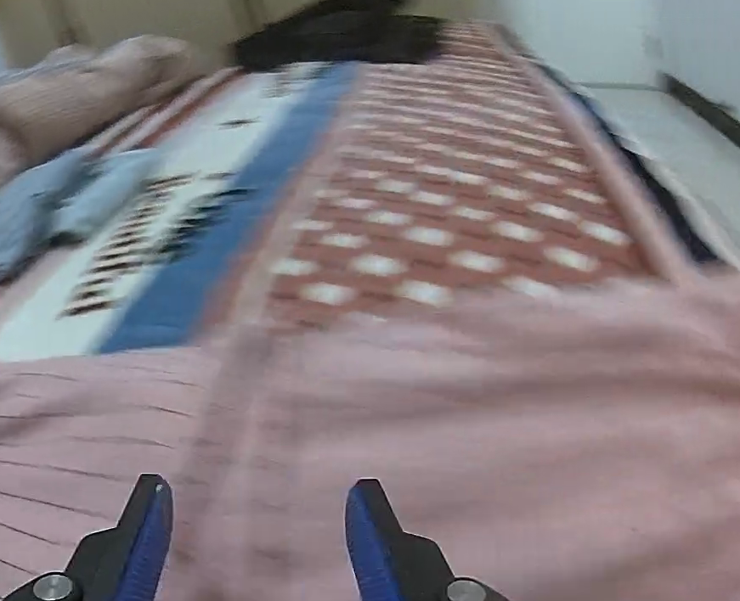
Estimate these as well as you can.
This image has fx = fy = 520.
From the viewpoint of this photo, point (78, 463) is 20 cm away.
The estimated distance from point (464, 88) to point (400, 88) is 10 cm.
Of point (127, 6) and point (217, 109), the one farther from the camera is point (127, 6).
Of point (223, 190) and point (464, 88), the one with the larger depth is point (464, 88).
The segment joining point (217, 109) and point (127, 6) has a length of 154 cm.
